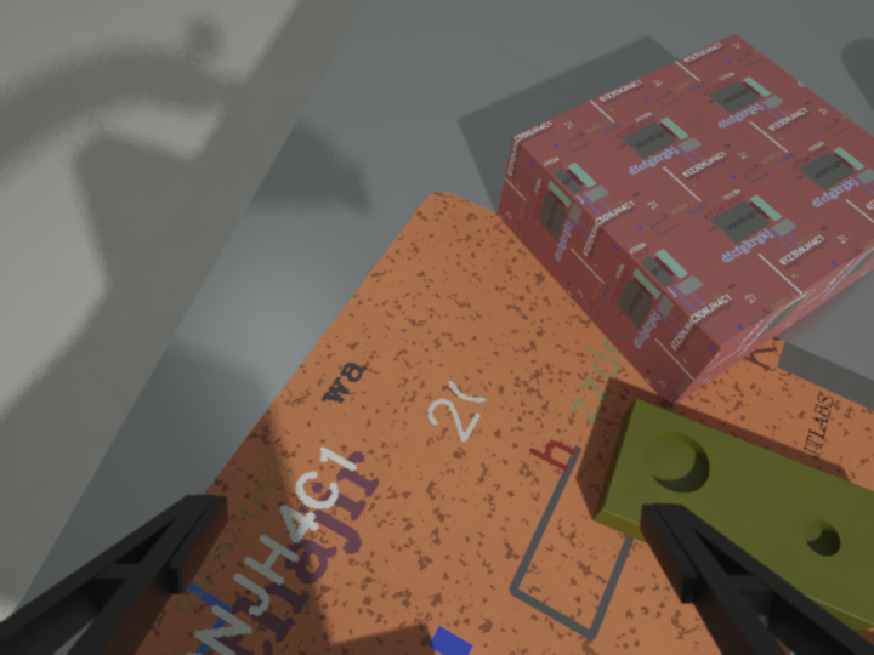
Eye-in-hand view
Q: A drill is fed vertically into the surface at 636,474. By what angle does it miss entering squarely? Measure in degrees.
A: 0
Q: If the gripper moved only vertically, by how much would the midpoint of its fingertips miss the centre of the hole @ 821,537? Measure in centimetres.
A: 16.1
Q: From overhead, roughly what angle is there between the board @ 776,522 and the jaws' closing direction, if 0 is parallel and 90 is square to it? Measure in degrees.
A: 22
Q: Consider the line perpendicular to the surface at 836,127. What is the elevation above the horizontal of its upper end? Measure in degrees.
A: 90
